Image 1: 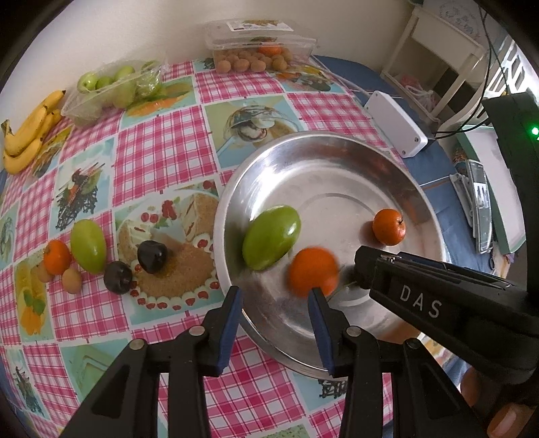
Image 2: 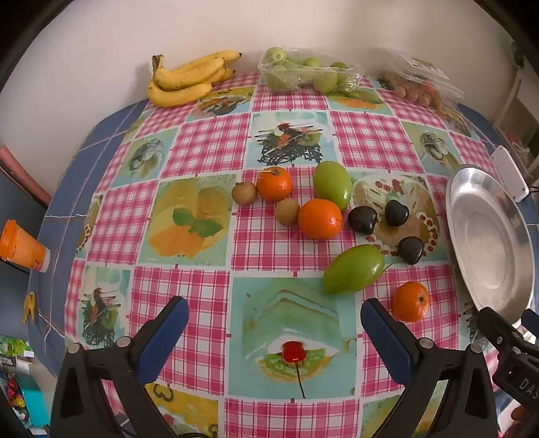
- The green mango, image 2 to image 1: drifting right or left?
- Left.
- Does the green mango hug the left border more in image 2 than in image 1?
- No.
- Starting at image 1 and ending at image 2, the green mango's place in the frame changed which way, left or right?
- Right.
